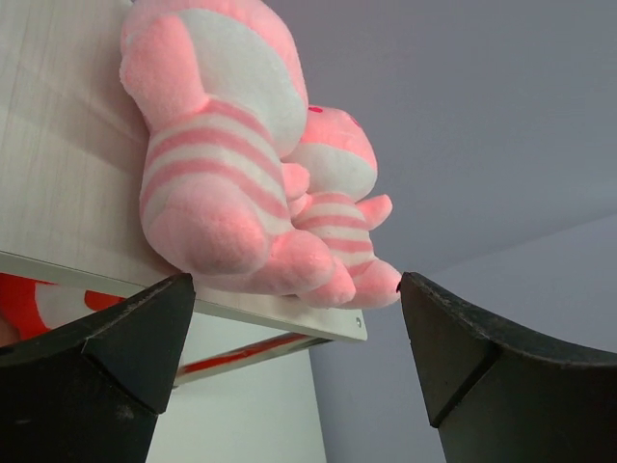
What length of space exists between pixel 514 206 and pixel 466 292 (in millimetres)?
275

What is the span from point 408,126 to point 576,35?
0.217m

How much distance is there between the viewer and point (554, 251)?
89.4 centimetres

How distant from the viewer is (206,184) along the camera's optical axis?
145mm

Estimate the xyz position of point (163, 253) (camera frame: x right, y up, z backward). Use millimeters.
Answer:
(-62, -7, -159)

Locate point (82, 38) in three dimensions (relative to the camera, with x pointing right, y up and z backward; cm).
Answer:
(-11.7, 10.2, -19.1)

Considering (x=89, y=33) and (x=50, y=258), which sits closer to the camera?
(x=50, y=258)

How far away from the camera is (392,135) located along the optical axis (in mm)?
547

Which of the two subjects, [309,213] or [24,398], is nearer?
[24,398]

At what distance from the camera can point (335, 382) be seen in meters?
1.026

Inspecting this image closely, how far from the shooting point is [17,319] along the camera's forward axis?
333 millimetres

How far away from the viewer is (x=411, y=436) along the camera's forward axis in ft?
2.946

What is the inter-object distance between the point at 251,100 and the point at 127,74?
54mm

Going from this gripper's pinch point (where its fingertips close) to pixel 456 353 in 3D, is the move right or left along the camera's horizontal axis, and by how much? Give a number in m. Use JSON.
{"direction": "right", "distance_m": 0.042}

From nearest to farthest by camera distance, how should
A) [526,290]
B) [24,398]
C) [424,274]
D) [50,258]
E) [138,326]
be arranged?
1. [24,398]
2. [138,326]
3. [50,258]
4. [526,290]
5. [424,274]

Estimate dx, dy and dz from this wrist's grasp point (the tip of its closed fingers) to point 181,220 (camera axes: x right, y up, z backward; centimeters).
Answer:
(-4.3, 2.2, 0.7)

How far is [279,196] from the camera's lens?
18.1 centimetres

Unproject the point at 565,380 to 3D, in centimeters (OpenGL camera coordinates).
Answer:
(3.6, -2.0, -5.3)

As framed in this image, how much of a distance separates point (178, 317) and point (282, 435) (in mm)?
772

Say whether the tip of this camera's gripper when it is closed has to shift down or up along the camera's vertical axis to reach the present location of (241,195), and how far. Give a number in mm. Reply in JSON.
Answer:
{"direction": "up", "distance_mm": 33}

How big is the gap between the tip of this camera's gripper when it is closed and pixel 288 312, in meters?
0.142

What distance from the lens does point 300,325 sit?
0.297 meters

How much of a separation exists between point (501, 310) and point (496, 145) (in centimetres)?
47.7

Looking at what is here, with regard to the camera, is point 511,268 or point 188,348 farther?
point 511,268

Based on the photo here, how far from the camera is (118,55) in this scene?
0.694ft

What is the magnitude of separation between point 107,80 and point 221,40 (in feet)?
0.245

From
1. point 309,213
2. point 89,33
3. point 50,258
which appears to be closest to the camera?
point 50,258
